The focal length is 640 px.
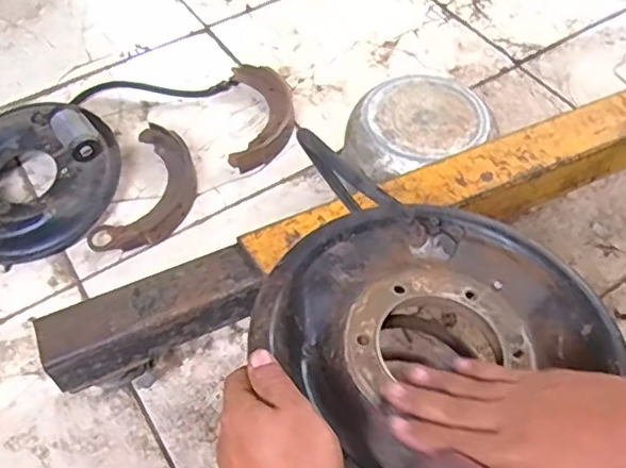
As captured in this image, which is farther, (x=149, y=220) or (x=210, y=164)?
(x=210, y=164)

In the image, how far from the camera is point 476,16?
1.194 metres

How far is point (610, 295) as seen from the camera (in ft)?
2.781

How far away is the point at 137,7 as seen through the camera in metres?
1.225

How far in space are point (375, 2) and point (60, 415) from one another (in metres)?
0.912

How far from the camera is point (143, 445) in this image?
2.427 ft

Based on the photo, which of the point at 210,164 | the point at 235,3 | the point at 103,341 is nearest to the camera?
the point at 103,341

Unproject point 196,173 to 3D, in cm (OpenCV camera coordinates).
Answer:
(-17.4, -9.0, 96.0)

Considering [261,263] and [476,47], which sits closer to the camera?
[261,263]

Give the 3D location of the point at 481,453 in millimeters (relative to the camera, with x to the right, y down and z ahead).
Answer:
(101, 132, 386)

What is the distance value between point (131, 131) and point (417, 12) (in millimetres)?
577

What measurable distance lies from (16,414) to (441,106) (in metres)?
0.665

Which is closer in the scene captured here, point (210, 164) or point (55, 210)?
point (55, 210)

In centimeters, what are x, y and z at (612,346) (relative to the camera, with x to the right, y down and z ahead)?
(22.1, 8.3, 47.4)

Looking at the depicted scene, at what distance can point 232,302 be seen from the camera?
676 mm

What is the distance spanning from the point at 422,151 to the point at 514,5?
0.548 meters

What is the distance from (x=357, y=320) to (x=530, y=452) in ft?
0.511

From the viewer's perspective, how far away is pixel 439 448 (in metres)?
0.405

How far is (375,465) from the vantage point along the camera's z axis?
1.353 ft

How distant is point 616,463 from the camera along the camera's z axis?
1.165 ft

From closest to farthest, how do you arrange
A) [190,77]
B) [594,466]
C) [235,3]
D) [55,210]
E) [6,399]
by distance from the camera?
1. [594,466]
2. [6,399]
3. [55,210]
4. [190,77]
5. [235,3]

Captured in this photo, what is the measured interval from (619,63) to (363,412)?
951 mm

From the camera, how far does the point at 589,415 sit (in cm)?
36.6
